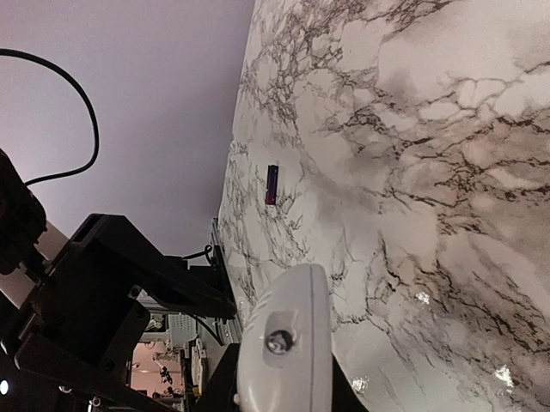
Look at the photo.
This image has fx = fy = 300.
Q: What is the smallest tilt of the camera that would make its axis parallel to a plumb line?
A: About 71°.
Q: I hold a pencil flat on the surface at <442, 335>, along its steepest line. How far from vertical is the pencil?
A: About 90°.
